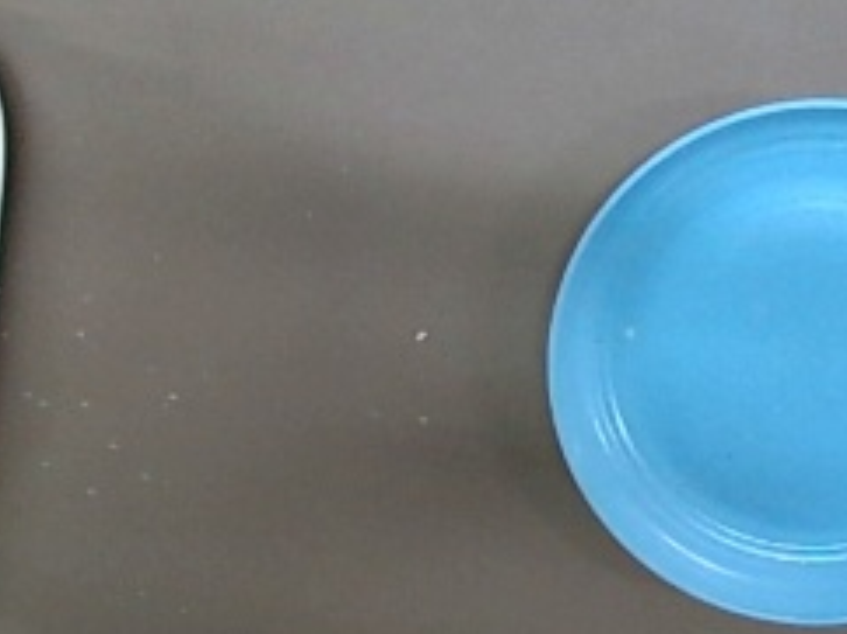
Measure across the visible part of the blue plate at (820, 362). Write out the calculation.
Actual span: about 19.7 cm
Edge pixels: (822, 103), (822, 621)
Span in pixels = 621 - 103 = 518 px
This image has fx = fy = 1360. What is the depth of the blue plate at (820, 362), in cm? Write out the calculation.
Distance from the camera = focal length * actual span / span in pixels = 1360 * 19.7 / 518 = 51.7 cm
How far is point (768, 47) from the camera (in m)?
0.499
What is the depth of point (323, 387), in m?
0.532
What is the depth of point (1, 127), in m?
0.503
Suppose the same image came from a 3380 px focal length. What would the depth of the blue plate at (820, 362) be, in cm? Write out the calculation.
Distance from the camera = focal length * actual span / span in pixels = 3380 * 19.7 / 518 = 128.5 cm
